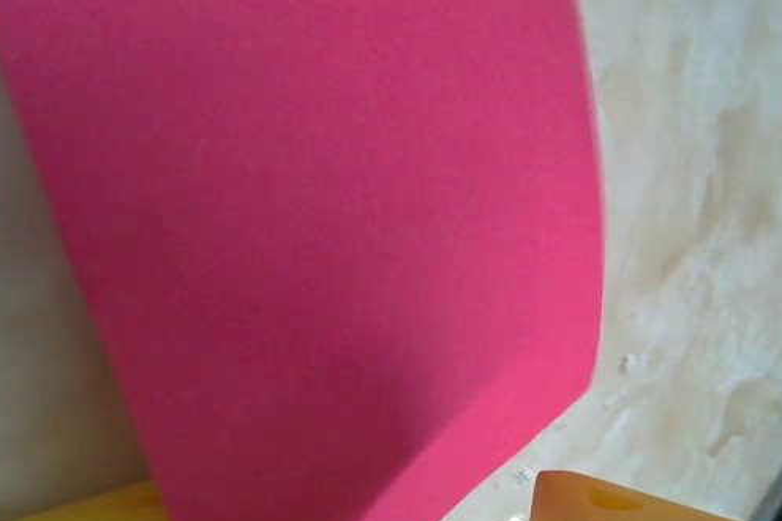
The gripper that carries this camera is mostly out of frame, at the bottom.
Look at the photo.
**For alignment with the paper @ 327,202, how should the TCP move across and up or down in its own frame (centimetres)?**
left by 0.9 and up by 4.1

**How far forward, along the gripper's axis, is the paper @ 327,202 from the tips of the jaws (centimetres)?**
1.8

